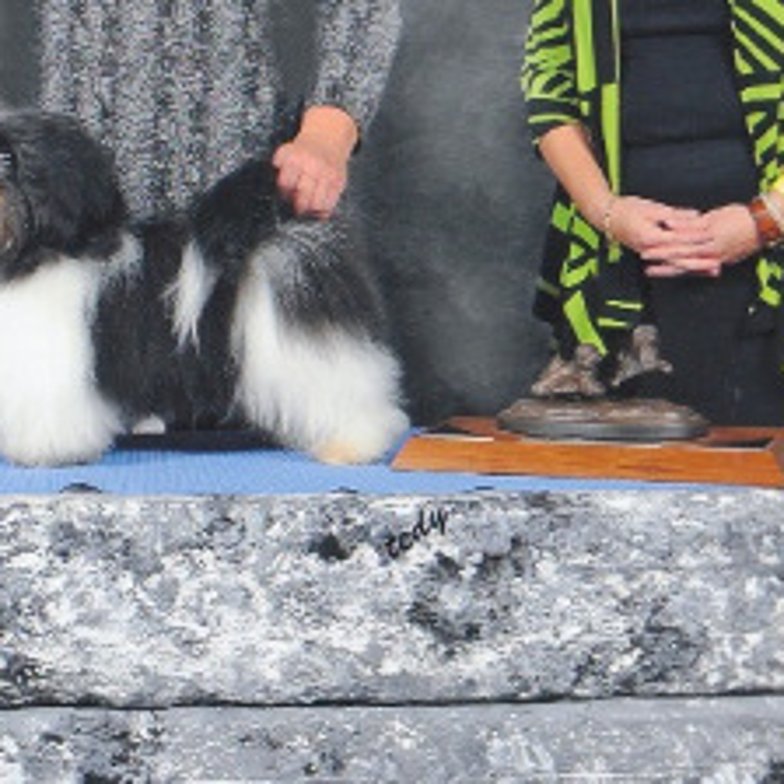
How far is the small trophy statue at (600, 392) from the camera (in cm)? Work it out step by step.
Opposite edges: (496, 420), (707, 420)
Actual size ≈ 23.7 cm
Apparent size = 707 - 496 = 211 px
Focal length ≈ 2230 px
Depth = focal length * actual size / apparent size = 2230 * 23.7 / 211 = 250.5 cm
